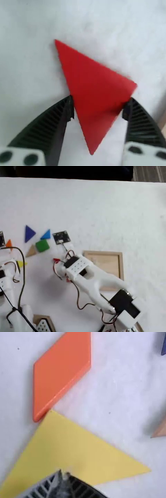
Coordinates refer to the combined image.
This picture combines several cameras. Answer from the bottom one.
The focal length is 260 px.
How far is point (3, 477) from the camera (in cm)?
15.6
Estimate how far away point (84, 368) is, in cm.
15.0
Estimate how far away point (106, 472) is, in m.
0.144
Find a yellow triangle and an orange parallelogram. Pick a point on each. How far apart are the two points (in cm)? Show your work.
Yellow triangle: pixel (67, 457), depth ~ 14.5 cm
Orange parallelogram: pixel (62, 365), depth ~ 15.1 cm
Gap across the image ~ 5.3 cm
Depth gap = 15.1 - 14.5 = 0.6 cm
Straight-line distance = sqrt(gap across the image**2 + depth gap**2) = sqrt(5.3**2 + 0.6**2) = 5.3 cm
